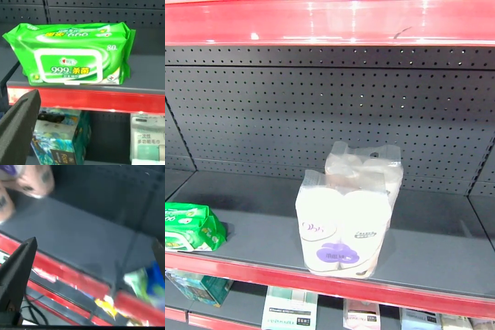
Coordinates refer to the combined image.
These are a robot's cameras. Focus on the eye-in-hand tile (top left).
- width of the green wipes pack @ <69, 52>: 4 inches
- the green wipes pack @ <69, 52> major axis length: 8 inches
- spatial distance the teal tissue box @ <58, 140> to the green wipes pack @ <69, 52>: 11 inches
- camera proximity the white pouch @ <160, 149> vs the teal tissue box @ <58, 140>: the teal tissue box
